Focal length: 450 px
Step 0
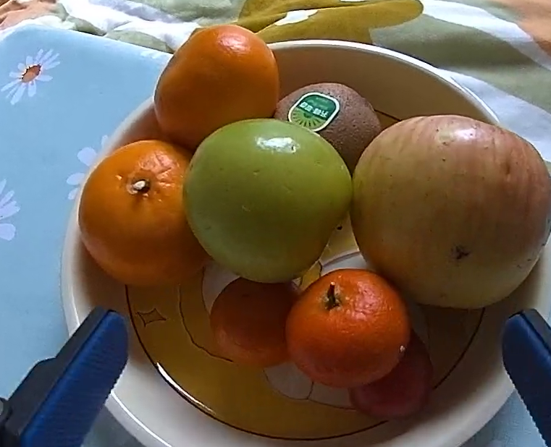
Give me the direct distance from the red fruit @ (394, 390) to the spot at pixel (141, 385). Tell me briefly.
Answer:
It's about 0.093m.
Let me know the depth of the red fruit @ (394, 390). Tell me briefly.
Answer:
Its depth is about 0.138m.
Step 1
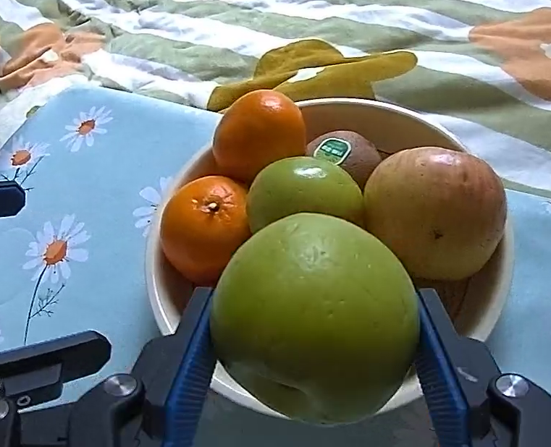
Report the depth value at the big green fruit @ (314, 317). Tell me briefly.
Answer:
Around 0.088m.
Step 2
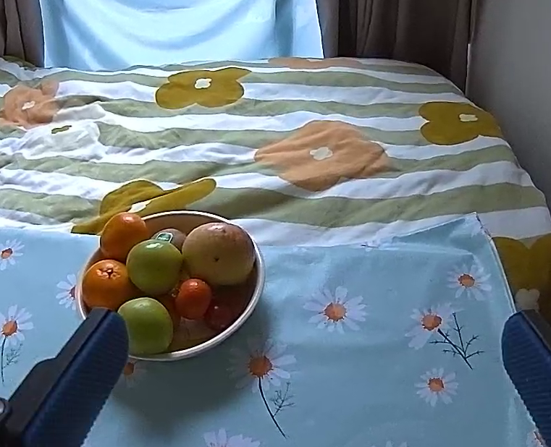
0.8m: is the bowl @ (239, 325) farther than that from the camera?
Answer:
no
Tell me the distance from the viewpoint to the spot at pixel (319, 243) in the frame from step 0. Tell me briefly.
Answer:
Maybe 0.137m.
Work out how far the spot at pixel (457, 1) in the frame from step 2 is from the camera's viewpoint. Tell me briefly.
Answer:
Around 1.285m.
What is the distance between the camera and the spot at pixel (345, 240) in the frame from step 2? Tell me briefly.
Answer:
0.781m or so.
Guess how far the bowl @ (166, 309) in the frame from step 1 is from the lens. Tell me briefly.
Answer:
0.223m or so.
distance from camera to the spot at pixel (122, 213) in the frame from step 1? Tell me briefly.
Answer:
I'd estimate 0.309m.
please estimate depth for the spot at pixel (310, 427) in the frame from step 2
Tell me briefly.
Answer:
It's roughly 0.349m from the lens.
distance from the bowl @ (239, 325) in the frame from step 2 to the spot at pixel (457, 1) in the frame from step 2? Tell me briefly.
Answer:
approx 1.387m
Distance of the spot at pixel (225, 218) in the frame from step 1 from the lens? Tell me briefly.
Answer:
It's about 0.222m away.
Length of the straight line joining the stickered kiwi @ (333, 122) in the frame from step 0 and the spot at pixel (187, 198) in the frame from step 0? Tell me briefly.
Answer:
Straight line: 0.068m.
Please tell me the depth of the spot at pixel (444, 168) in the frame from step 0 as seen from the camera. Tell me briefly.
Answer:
Roughly 0.120m from the viewpoint.
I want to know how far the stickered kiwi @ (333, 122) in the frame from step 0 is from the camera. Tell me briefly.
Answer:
The depth is 0.175m.
